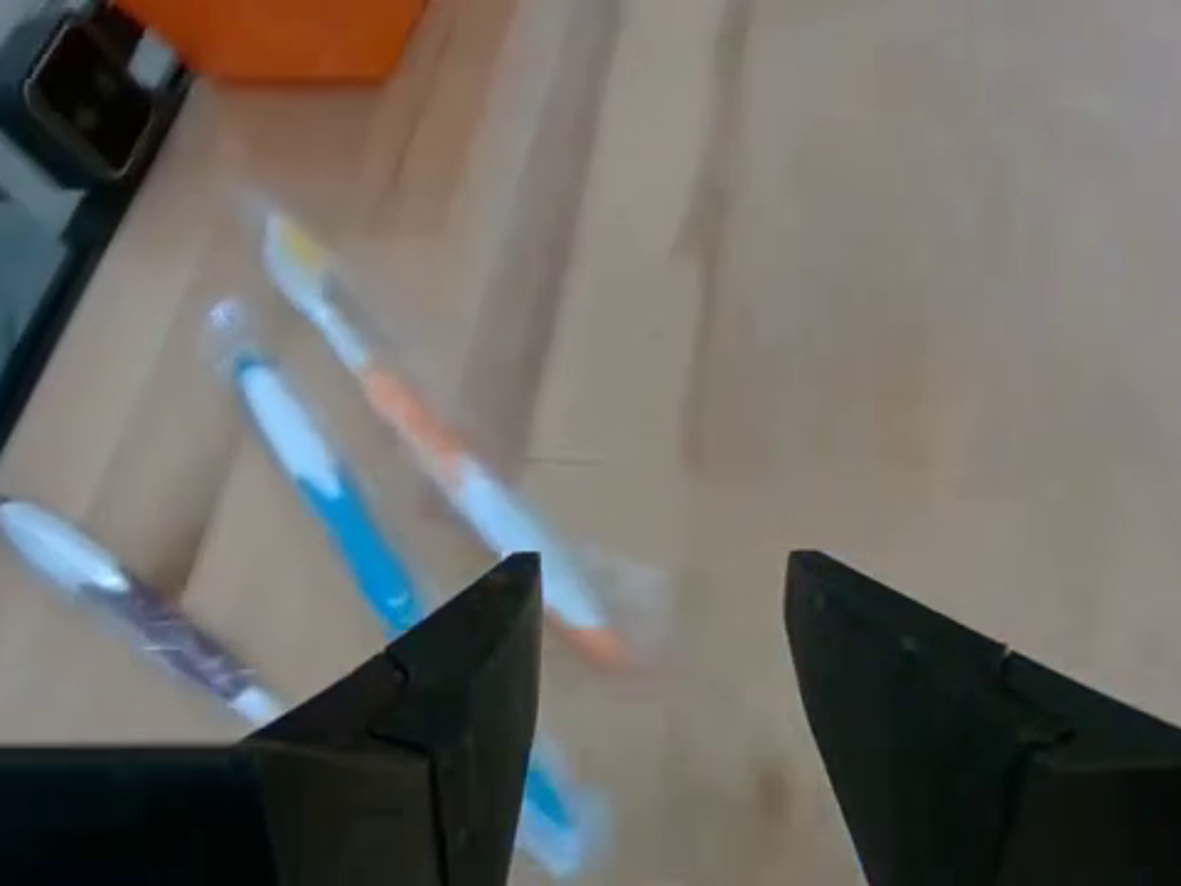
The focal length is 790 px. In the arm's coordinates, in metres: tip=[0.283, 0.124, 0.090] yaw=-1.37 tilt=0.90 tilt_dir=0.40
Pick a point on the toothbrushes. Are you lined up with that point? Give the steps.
Toothbrushes: pixel (345, 530)
Going straight down, the gripper lands at: (720, 708)
Error right in the picture ~ -0.099 m
Error up in the picture ~ 0.050 m
Picture right, in the arm's axes = (cos(yaw), sin(yaw)) = (cos(-1.37), sin(-1.37)) = (0.199, -0.980)
Picture up, in the arm's axes = (-sin(yaw), cos(yaw)) = (0.980, 0.199)
Move = error right * picture right + error up * picture up = -0.099 * (0.199, -0.980) + 0.050 * (0.980, 0.199) = (0.029, 0.107) m
Goal = tip + move = (0.283, 0.124) + (0.029, 0.107) = (0.312, 0.231) m
Distance to move = sqrt(0.029**2 + 0.107**2) = 0.111 m
Lined up (within 0.02 m)? 0.111 >= 0.02, so no
